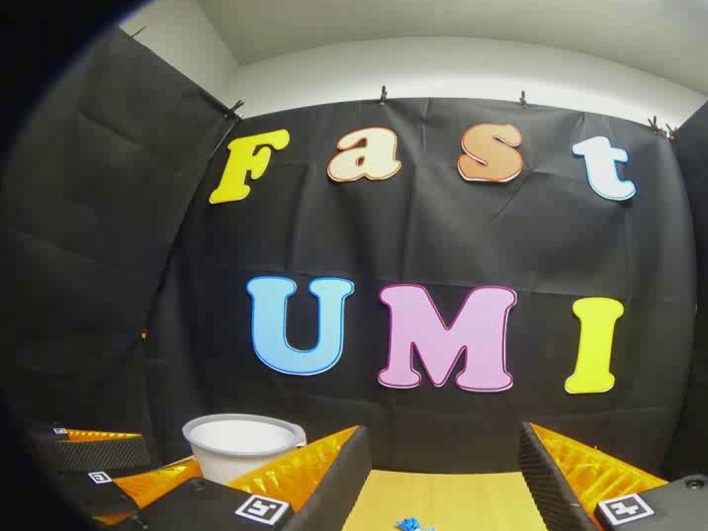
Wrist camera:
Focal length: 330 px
Under 61 centimetres from the camera, point (194, 169)? True or false?
False
What depth does the camera see point (391, 439) at (centimetres)? Reply in plain English.
I'd estimate 71.0 centimetres.
what depth is point (248, 407) at
In centimetres, please. Reply in plain English.
That's 84.1 centimetres.
For point (196, 231) and point (386, 468), whose distance to the camera is larger? Reply in plain English.
Point (196, 231) is more distant.
Is the separation between point (273, 278) and the camera under 200 centimetres? True or false?
True
the camera and point (284, 321) less than 200 centimetres apart? True or false?
True
